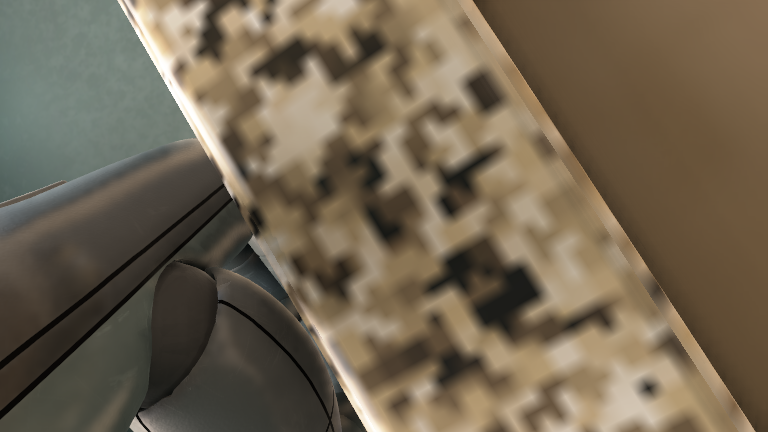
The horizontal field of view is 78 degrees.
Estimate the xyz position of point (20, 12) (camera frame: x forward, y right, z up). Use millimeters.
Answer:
(2026, -1559, 873)

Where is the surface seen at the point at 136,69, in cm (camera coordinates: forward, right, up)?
(193.1, -101.2, 59.9)

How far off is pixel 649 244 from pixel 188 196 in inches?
3.86

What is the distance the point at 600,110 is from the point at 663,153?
0.016m

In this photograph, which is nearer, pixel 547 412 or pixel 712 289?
pixel 547 412

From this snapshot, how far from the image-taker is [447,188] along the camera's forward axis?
2.70 inches

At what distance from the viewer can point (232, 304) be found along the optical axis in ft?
0.283

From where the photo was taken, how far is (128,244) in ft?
0.256

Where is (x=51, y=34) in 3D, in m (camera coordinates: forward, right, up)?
(2.000, -1.408, 0.769)

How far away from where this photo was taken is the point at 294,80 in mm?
73

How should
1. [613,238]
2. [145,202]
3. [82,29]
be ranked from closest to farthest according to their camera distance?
[613,238]
[145,202]
[82,29]

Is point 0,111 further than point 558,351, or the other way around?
point 0,111

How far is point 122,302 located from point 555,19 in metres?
0.101

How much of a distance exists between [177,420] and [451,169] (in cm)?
6.2

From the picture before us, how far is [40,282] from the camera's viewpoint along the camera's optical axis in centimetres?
6.3

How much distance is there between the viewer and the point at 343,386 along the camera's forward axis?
74 millimetres

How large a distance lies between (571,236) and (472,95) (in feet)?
0.080

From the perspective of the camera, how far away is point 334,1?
7.1 centimetres

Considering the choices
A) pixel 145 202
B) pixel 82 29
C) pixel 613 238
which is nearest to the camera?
pixel 613 238

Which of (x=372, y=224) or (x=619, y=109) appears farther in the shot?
(x=619, y=109)

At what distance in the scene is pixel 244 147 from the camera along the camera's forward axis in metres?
0.074

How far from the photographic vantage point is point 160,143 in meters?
1.915

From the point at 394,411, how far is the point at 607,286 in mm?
35
